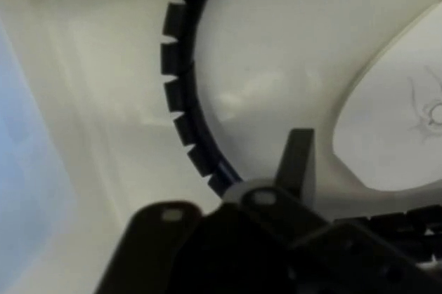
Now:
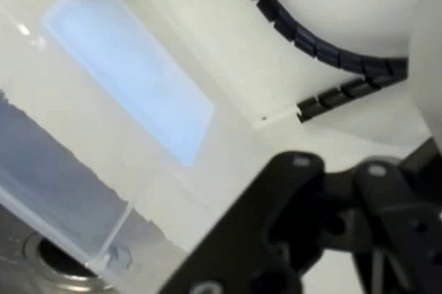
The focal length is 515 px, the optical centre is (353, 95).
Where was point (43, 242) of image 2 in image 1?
out of view
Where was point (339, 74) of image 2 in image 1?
hidden
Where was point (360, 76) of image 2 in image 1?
hidden
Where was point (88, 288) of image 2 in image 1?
out of view
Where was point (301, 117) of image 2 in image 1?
hidden
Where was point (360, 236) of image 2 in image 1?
on the gripper
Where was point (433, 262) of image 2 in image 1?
on the gripper
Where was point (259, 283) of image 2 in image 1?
on the gripper
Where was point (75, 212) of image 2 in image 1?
out of view
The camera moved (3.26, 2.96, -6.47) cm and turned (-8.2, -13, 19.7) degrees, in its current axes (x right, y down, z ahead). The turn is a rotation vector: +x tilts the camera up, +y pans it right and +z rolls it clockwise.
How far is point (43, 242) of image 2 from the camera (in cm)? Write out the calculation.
Match in image 1: out of view, so can't triangulate
Depth ≈ 58.8 cm
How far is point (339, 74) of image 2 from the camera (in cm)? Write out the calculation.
Match in image 1: hidden, so can't triangulate
Depth ≈ 27.5 cm
